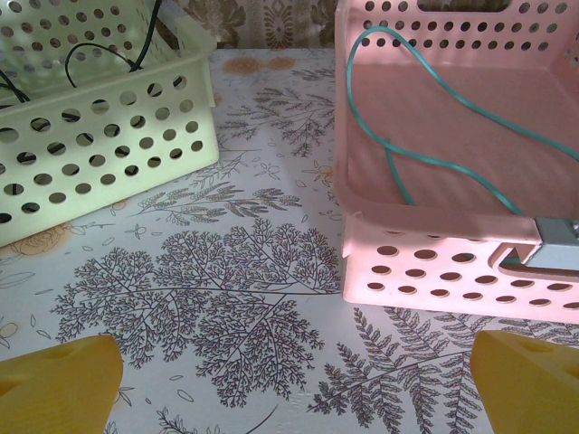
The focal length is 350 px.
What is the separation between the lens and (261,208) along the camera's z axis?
0.759ft

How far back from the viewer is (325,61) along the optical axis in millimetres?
366

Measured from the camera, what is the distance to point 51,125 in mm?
178

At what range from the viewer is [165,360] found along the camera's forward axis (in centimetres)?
16.8

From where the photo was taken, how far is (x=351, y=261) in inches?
5.94

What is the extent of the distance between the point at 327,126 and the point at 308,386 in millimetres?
201

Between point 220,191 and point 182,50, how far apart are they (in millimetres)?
100

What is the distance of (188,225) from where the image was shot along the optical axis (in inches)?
8.79

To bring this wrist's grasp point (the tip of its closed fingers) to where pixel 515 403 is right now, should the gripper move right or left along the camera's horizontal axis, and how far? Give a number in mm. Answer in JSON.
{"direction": "right", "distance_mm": 48}

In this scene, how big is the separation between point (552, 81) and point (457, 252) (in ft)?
0.93

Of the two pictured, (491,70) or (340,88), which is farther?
(491,70)

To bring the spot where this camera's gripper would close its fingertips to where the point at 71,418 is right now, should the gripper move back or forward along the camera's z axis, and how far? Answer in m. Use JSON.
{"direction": "back", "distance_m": 0.019}

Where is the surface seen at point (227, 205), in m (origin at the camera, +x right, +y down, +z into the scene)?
(-0.043, -0.007, 0.234)

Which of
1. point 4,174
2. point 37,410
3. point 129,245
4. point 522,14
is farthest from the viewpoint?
point 522,14

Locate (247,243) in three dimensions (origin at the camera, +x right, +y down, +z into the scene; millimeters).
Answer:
(-27, 16, 213)

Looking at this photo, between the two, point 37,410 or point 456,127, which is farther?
point 456,127

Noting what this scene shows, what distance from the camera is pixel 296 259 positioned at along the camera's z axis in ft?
0.67

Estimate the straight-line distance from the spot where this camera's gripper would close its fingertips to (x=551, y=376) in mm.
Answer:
55

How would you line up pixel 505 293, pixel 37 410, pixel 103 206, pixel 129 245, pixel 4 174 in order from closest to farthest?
pixel 37 410 < pixel 505 293 < pixel 4 174 < pixel 129 245 < pixel 103 206

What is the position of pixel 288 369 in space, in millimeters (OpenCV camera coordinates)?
(-2, 71, 165)

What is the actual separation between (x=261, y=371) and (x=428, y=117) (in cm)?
23.0

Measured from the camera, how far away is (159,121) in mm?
208

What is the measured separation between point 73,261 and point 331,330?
0.507 feet

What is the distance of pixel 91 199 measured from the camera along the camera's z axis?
0.726 feet

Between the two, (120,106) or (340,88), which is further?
(120,106)

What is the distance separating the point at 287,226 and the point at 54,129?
0.445 ft

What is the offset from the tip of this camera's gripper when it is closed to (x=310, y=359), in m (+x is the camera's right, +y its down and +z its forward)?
(0.008, 0.032, 0.074)
